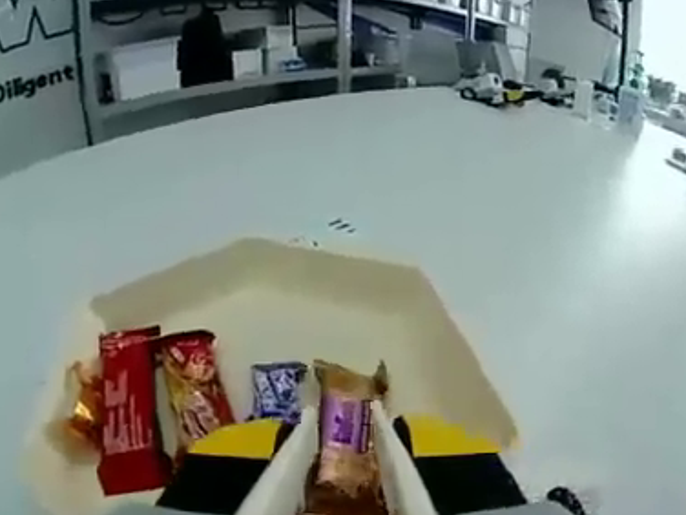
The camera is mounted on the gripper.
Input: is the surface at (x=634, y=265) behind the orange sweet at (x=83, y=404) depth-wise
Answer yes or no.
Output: Yes.
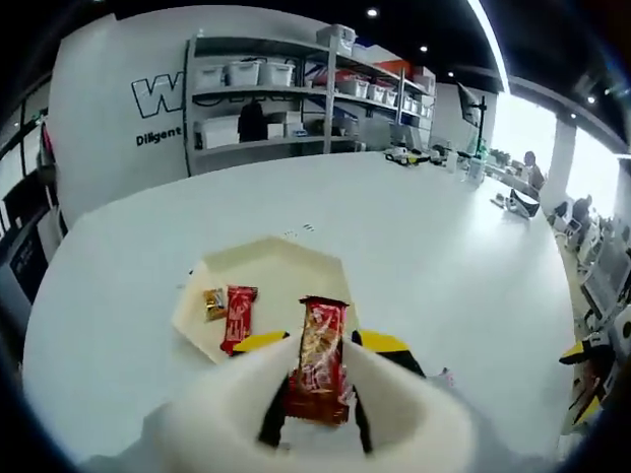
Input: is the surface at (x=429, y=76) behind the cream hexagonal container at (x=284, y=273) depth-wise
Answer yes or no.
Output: Yes.
